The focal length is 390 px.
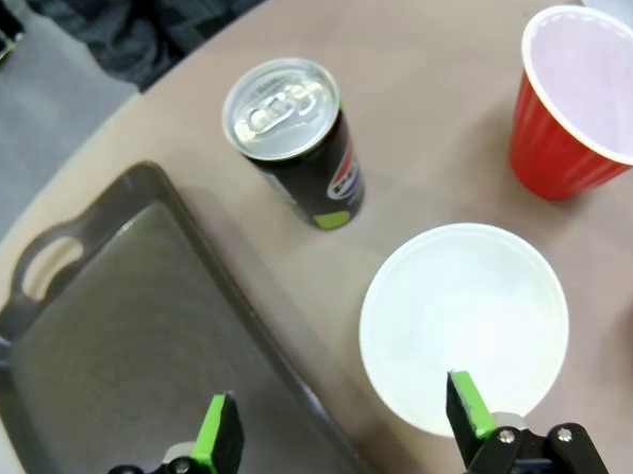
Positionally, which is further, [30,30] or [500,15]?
[30,30]

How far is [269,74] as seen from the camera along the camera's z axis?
0.162 m

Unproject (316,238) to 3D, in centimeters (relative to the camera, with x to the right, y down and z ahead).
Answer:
(0.0, 0.1, 25.2)

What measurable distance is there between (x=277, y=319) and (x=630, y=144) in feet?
0.785

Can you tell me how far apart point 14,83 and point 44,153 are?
23.65 inches

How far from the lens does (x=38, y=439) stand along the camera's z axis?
229 millimetres

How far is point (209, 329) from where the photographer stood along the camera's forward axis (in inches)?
9.52

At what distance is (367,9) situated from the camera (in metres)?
0.300

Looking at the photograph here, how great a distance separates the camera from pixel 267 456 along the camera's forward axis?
0.716 feet

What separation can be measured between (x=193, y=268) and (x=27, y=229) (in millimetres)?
173

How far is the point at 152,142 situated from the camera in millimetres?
277

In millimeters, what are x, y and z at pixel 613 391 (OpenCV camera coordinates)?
(225, 116, 213)

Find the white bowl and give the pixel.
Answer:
(463, 328)

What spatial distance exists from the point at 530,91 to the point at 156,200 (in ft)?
0.829

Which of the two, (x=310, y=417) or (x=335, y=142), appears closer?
(x=335, y=142)

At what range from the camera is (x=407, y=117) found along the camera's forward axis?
0.887ft

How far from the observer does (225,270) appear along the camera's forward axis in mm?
242

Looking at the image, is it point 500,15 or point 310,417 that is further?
point 500,15
